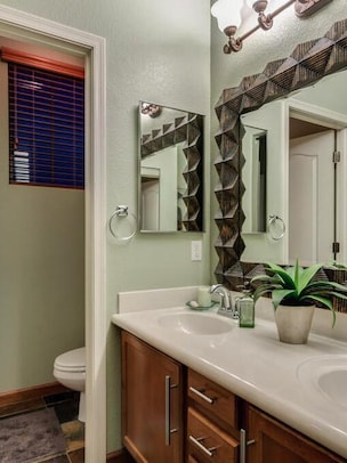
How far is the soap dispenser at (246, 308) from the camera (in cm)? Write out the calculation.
Opposite edges: (246, 282), (244, 328)
True size: about 19.2 cm
Size in pixels = sqrt((246 - 244)^2 + (328 - 282)^2) = 46 px
Focal length: about 340 px
Depth = focal length * true size / size in pixels = 340 * 19.2 / 46 = 141.9 cm
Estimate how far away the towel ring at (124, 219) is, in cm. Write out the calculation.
Opposite edges: (122, 204), (122, 242)
True size: about 18.4 cm
Size in pixels = 242 - 204 = 38 px
Depth = focal length * true size / size in pixels = 340 * 18.4 / 38 = 164.6 cm
